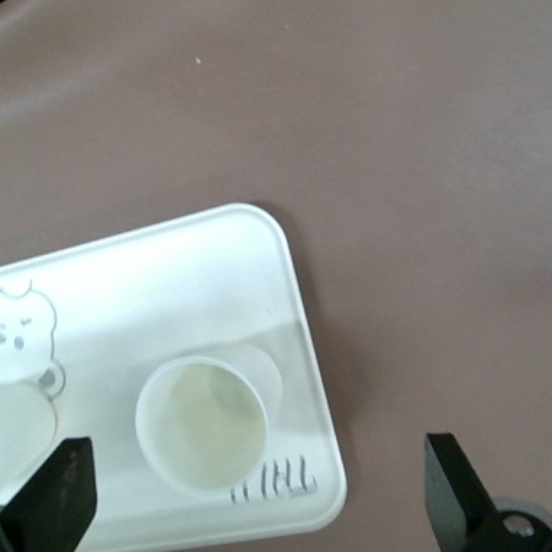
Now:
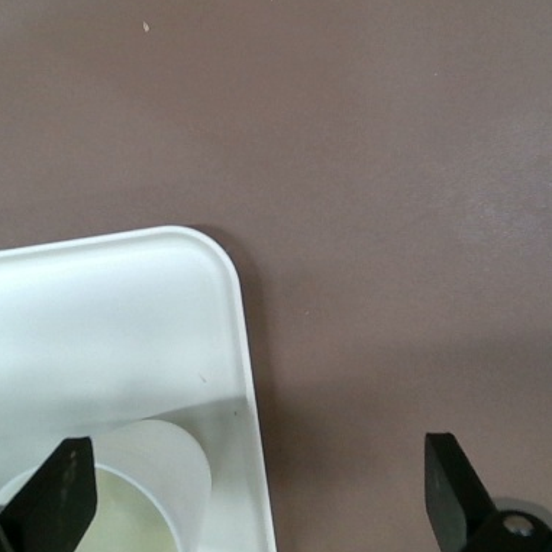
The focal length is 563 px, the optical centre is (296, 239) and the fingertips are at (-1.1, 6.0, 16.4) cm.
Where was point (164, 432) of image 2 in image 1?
[245, 350]
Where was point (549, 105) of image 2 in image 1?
[504, 79]
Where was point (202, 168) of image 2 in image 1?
[250, 159]
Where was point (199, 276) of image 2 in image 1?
[257, 237]
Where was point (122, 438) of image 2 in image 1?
[216, 352]
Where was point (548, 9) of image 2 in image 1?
[496, 4]
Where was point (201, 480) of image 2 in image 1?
[274, 379]
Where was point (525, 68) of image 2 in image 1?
[482, 53]
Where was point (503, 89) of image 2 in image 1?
[467, 71]
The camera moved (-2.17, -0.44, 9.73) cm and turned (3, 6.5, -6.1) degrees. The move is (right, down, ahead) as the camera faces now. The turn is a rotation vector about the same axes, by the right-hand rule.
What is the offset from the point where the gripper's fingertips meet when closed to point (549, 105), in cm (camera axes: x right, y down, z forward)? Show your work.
Same point in image 1: (504, 79)
Lens distortion: small
Without the rotation = (504, 79) rotated by (-3, -6.5, 6.1) degrees = (445, 134)
Disparity in x = 445 - 549 = -104 px
Pixels from centre = 445 - 296 = 149 px
Depth = (focal length * move right - pixels from centre * move ahead) / disparity = (563 * (-2.17) - 149 * 9.73) / (-104) = (-1221.71 - 1449.77) / (-104) = -2671.48 / (-104) = 25.7 cm
Right of the camera: about 11.7 cm
Down from the camera: about -6.2 cm
Offset = (right, down, depth) - fingertips = (11.7, -6.2, 25.7) - (-1.1, 6.0, 16.4) = (12.8, -12.2, 9.3) cm
Between the fingers? no
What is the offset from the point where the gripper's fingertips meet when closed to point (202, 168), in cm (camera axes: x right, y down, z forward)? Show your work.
Same point in image 1: (250, 159)
Lens distortion: small
Without the rotation = (250, 159) rotated by (-3, -6.5, 6.1) degrees = (193, 180)
Disparity in y = 180 - 168 = 12 px
Pixels from centre = 180 - 239 = -59 px
Depth = (focal length * move down - pixels from centre * move ahead) / disparity = (563 * (-0.44) - (-59) * 9.73) / 12 = (-247.72 - (-574.07)) / 12 = 326.35 / 12 = 27.2 cm
Right of the camera = (x - centre x) * depth / focal length = (202 - 296) * 27.2 / 563 = -4.5 cm
Down from the camera = (y - centre y) * depth / focal length = (168 - 239) * 27.2 / 563 = -3.4 cm
Offset = (right, down, depth) - fingertips = (-4.5, -3.4, 27.2) - (-1.1, 6.0, 16.4) = (-3.4, -9.4, 10.8) cm
Between the fingers? no
